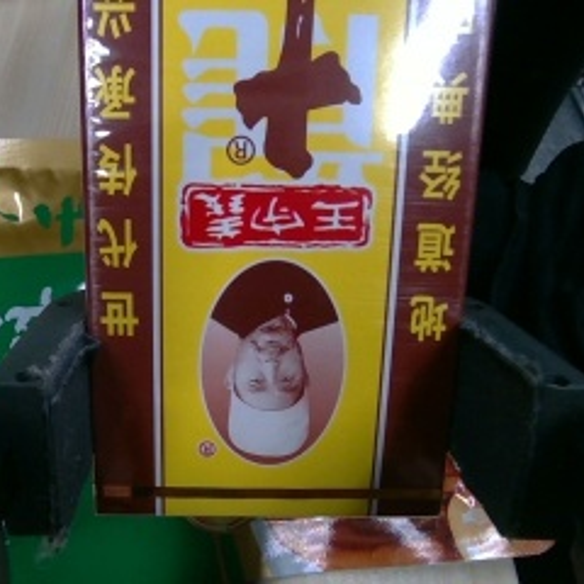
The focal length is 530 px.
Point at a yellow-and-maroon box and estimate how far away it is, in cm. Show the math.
Position in the image: (283, 113)
Endpoints: (88, 257), (465, 257)
Span in the image = 465 − 88 = 377 px
Physical span ≈ 5.7 cm
Distance = focal length × physical span / span in the image = 530 × 5.7 / 377 = 8.0 cm
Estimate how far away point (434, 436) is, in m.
0.084
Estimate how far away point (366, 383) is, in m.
0.084
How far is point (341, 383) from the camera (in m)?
0.084
